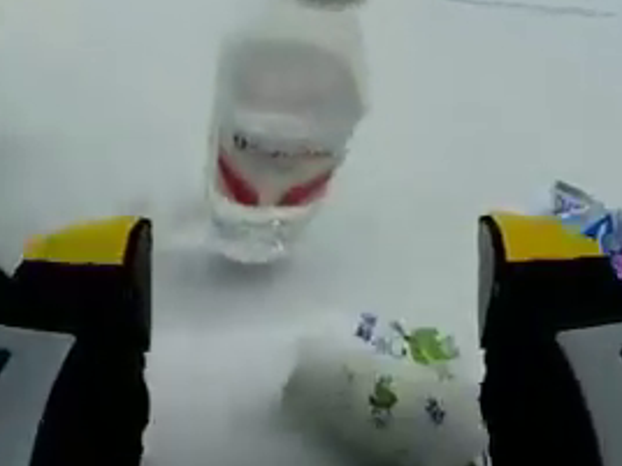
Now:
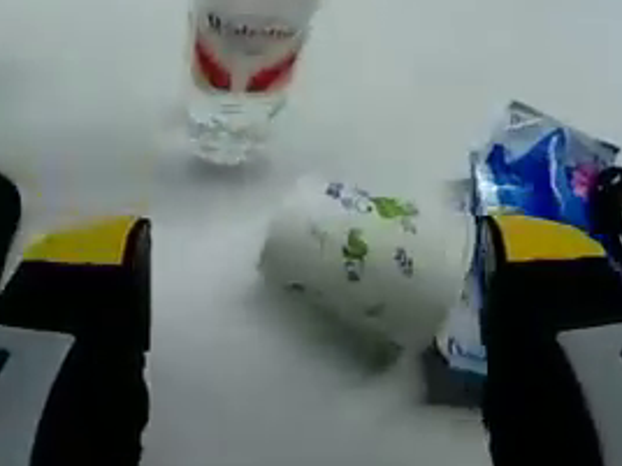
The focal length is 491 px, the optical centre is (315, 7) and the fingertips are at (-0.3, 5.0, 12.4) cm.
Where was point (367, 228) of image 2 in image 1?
[399, 375]
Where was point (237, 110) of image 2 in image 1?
[265, 221]
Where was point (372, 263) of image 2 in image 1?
[400, 412]
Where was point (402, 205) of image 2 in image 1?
[440, 342]
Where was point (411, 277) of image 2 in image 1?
[442, 426]
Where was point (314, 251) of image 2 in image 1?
[340, 391]
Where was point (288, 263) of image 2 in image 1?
[313, 400]
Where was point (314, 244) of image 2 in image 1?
[341, 383]
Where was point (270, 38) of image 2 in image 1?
[304, 158]
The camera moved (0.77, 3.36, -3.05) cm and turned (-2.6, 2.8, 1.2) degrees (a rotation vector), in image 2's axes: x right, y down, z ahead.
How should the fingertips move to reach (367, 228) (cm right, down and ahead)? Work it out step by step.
In image 1: (399, 375)
Lens distortion: too large to triangulate
Estimated depth ≈ 18.0 cm
Right of the camera ≈ 2.1 cm
Down from the camera ≈ 8.8 cm
Offset = (right, down, depth) - fingertips = (2.1, 8.8, 18.0) - (-0.3, 5.0, 12.4) = (2.4, 3.8, 5.6) cm
Would closing now pinch that exact spot? no
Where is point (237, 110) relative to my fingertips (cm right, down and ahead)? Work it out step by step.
In image 1: (265, 221)
Lens distortion: too large to triangulate
Estimated depth ≈ 22.8 cm
Right of the camera = (x - centre x) × depth / focal length = (237 - 315) × 22.8 / 491 = -3.6 cm
Down from the camera = (y - centre y) × depth / focal length = (110 - 7) × 22.8 / 491 = 4.8 cm
Offset = (right, down, depth) - fingertips = (-3.6, 4.8, 22.8) - (-0.3, 5.0, 12.4) = (-3.3, -0.2, 10.4) cm
Would closing now pinch that exact spot? no
